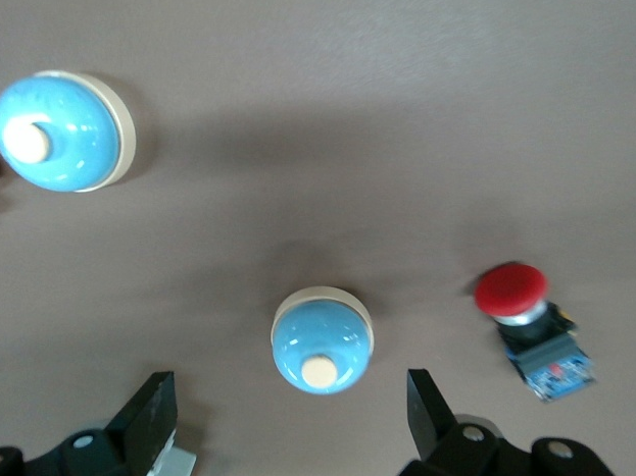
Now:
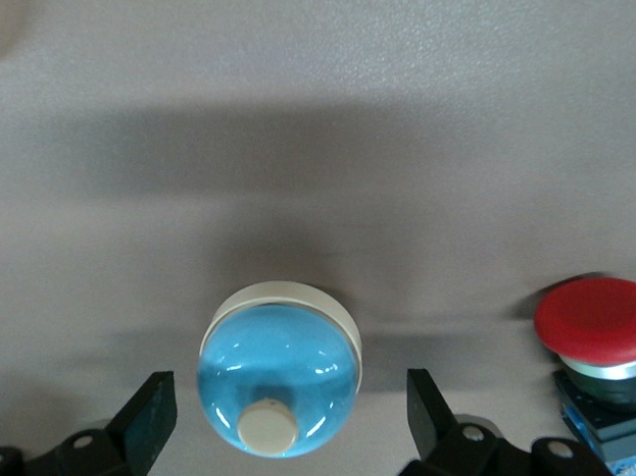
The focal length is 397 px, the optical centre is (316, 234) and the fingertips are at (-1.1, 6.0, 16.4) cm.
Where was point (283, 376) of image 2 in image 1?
[325, 343]
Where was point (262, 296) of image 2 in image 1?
[307, 296]
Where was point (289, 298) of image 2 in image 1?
[324, 296]
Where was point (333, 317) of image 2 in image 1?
[351, 305]
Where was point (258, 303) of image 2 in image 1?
[305, 301]
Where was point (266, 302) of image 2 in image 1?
[311, 300]
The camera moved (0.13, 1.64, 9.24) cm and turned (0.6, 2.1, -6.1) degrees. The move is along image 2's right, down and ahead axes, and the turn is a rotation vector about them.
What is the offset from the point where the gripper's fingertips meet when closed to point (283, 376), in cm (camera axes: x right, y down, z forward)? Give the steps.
Match in image 1: (325, 343)
Lens distortion: small
Corrected for the turn = (325, 343) rotated by (-0.6, -2.1, 6.1) degrees = (299, 347)
Disparity in y = 347 - 376 = -29 px
Pixels from centre = 347 - 234 = 113 px
Depth = (focal length * move down - pixels from centre * move ahead) / disparity = (397 * 1.64 - 113 * 9.24) / (-29) = (651.08 - 1044.12) / (-29) = -393.04 / (-29) = 13.6 cm
Right of the camera = (x - centre x) * depth / focal length = (283 - 316) * 13.6 / 397 = -1.1 cm
Down from the camera = (y - centre y) * depth / focal length = (376 - 234) * 13.6 / 397 = 4.9 cm
From the fingertips = (right, down, depth) - fingertips = (-1.1, 4.9, 13.6) - (-1.1, 6.0, 16.4) = (0.0, -1.1, -2.8) cm
Would closing now pinch that exact spot? maybe
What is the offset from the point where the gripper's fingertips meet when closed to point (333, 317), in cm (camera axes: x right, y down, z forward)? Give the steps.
Match in image 1: (351, 305)
Lens distortion: small
Corrected for the turn = (351, 305) rotated by (-0.6, -2.1, 6.1) degrees = (329, 312)
Disparity in y = 312 - 317 = -5 px, too small to triangulate
Depth ~ 14.5 cm
Right of the camera = (x - centre x) * depth / focal length = (333 - 316) * 14.5 / 397 = 0.6 cm
Down from the camera = (y - centre y) * depth / focal length = (317 - 234) * 14.5 / 397 = 3.0 cm
From the fingertips = (right, down, depth) - fingertips = (0.6, 3.0, 14.5) - (-1.1, 6.0, 16.4) = (1.7, -3.0, -1.9) cm
Would closing now pinch that exact spot? no
